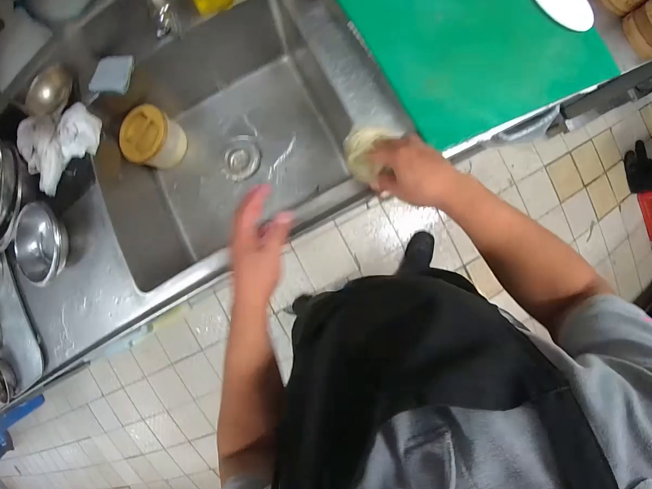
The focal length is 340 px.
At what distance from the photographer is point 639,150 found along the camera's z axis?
1.28 meters

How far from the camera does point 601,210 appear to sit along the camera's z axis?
1.31 m

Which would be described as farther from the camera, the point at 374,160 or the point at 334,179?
the point at 334,179

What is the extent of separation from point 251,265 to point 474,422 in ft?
1.01

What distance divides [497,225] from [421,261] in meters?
0.98

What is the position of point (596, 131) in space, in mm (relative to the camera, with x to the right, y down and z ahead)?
(1457, -616, 1303)

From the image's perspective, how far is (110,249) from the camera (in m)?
0.57

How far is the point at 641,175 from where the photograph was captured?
1.27 metres

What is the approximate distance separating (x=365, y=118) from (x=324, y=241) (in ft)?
2.80

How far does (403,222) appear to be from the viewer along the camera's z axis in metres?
1.35

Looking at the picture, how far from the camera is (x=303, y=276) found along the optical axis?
4.506 feet

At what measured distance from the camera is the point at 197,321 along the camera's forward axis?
1.40m

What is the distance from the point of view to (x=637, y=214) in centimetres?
126.3

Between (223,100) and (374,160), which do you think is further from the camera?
(223,100)

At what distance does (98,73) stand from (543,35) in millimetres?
961

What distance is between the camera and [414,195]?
0.40 meters

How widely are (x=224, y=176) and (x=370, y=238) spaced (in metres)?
0.69

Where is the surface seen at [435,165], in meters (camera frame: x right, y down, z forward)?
(0.134, -0.097, 0.389)

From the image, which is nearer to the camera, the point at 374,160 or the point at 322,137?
the point at 374,160

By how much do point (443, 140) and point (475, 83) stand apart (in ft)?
0.43

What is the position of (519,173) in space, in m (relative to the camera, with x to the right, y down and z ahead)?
(0.878, -0.325, 1.322)
